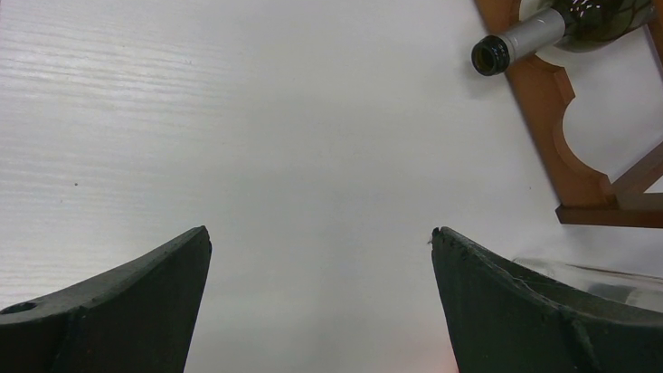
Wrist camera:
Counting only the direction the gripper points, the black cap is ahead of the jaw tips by 17.5 centimeters.
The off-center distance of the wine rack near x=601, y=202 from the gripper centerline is 23.1 centimeters right.
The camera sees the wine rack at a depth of 32.0 centimeters.
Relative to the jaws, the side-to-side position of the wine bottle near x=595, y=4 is 21.0 centimeters right.
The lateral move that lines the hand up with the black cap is 12.2 centimeters right.
